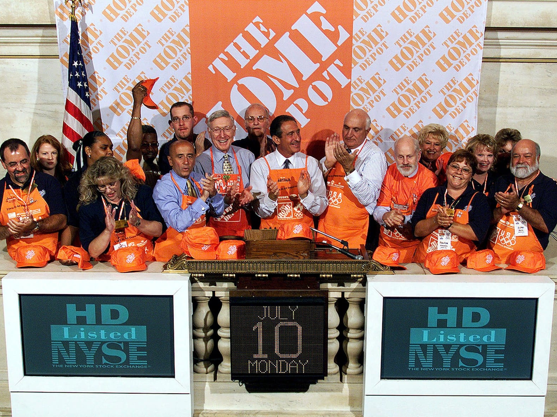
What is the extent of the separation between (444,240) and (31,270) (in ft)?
10.1

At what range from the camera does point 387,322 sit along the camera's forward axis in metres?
3.79

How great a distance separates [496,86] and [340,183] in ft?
8.49

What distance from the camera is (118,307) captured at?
12.5 ft

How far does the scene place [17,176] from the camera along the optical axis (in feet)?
14.3

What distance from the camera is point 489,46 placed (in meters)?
6.13

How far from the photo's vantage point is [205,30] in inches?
229

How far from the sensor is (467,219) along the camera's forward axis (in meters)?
4.14

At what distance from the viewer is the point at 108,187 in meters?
4.14

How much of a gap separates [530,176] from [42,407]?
4.00 m

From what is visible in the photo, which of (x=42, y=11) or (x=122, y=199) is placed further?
(x=42, y=11)

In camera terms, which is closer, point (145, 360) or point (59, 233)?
point (145, 360)

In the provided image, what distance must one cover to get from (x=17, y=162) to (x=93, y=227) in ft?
2.61

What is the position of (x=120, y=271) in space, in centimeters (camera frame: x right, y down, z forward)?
(-115, 46, 402)

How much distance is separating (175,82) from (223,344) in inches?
122

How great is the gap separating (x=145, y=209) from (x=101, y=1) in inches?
106

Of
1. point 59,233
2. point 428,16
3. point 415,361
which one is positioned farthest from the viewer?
point 428,16

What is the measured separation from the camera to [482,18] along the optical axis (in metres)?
5.69

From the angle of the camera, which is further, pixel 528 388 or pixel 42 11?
pixel 42 11

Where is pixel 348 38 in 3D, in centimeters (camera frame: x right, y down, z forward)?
(73, -179, 581)

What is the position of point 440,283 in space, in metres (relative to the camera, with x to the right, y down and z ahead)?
(1.10, 0.50, 3.73)

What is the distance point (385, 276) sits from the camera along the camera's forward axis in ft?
12.6

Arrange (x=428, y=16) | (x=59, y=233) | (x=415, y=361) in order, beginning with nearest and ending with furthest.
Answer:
(x=415, y=361) < (x=59, y=233) < (x=428, y=16)
